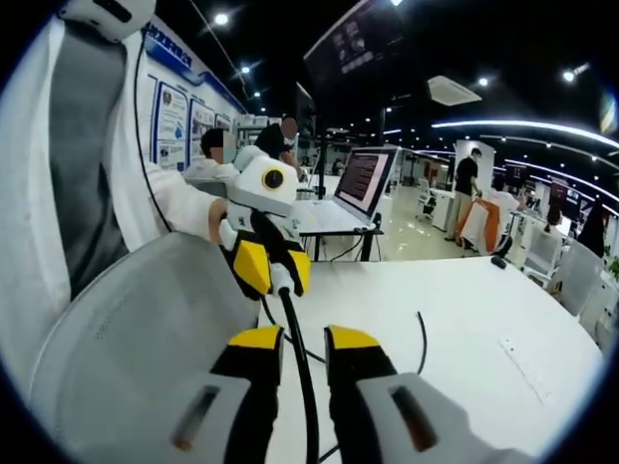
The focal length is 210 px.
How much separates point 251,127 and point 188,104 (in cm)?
210.7

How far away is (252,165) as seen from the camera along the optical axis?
22.2 cm

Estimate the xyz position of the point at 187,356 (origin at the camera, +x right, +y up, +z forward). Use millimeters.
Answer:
(-167, -172, 214)

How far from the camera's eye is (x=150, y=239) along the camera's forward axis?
0.23 metres

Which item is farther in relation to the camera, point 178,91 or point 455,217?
point 455,217

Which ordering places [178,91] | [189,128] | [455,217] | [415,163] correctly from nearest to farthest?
[178,91] → [189,128] → [455,217] → [415,163]

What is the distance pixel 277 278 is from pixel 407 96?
0.53 metres

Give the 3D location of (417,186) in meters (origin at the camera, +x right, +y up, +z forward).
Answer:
(2.856, 1.206, 4.955)

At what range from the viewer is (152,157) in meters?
1.48

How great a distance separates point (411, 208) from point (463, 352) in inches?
190.75

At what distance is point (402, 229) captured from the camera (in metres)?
3.44

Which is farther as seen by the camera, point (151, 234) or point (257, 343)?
point (151, 234)

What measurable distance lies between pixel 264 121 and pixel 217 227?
14.688ft

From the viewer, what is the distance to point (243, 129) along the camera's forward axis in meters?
3.93

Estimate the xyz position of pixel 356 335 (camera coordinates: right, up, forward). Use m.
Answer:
(0.024, -0.052, 0.096)

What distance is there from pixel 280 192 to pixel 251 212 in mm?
41

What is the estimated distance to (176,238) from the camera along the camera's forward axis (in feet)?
0.90

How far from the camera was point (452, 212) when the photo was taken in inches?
112.46

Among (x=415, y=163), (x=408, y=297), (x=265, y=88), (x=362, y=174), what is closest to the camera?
(x=408, y=297)

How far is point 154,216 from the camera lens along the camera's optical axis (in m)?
0.25

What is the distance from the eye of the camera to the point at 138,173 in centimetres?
21.2

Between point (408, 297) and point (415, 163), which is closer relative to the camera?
point (408, 297)

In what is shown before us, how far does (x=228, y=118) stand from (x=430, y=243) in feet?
13.53
